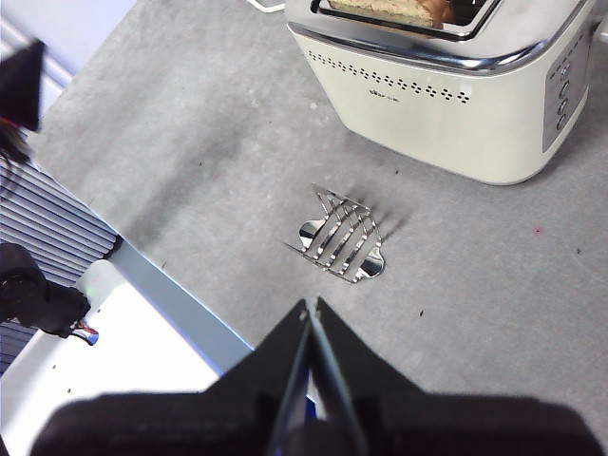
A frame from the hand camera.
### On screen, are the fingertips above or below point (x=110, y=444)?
above

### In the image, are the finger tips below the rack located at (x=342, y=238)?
yes

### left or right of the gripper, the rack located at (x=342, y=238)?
right

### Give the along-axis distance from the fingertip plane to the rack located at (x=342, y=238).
34.1 cm

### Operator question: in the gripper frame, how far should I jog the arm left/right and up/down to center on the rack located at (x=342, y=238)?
right by 3.5 cm, down by 11.6 cm

